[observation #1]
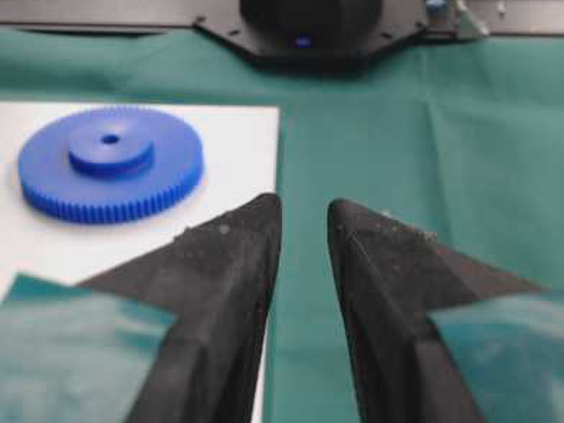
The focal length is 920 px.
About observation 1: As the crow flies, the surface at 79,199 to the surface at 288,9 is 0.25m.
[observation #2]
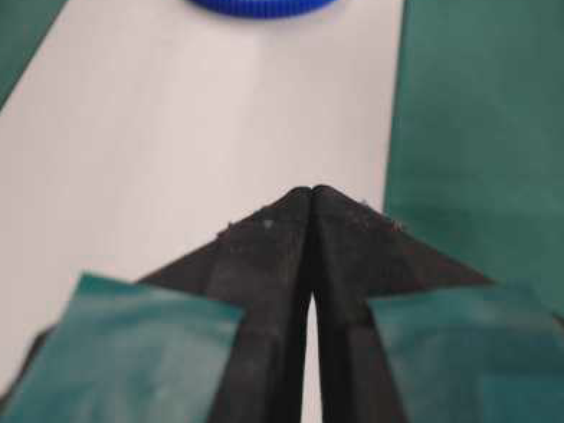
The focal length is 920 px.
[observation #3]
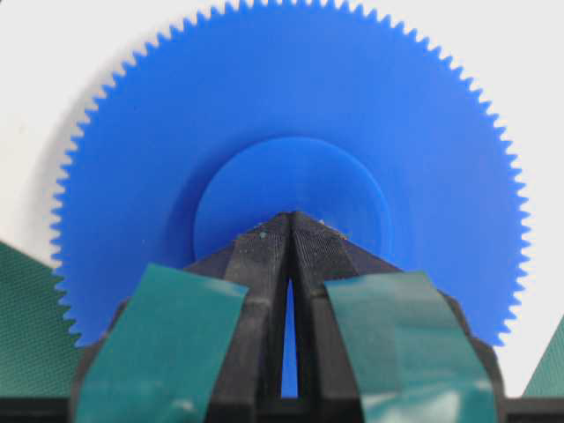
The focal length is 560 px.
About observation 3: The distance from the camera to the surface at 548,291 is 0.18m.
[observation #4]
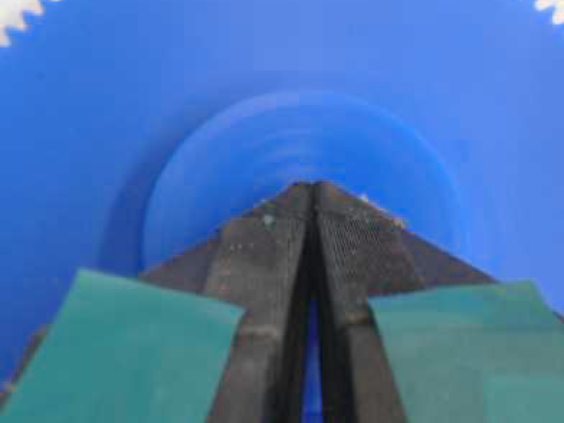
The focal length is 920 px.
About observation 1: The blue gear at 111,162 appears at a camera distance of 0.55m.
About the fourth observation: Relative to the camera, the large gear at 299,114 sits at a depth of 0.16m.
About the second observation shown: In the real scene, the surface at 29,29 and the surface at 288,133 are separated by 0.18m, point to point.
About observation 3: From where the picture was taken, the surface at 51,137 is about 0.18m away.
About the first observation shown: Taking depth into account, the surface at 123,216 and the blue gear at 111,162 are 0.04m apart.
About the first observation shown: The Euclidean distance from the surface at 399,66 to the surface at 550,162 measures 0.15m.
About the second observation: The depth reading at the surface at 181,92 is 0.50m.
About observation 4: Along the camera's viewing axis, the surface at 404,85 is 0.16m out.
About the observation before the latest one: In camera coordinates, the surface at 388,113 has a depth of 0.17m.
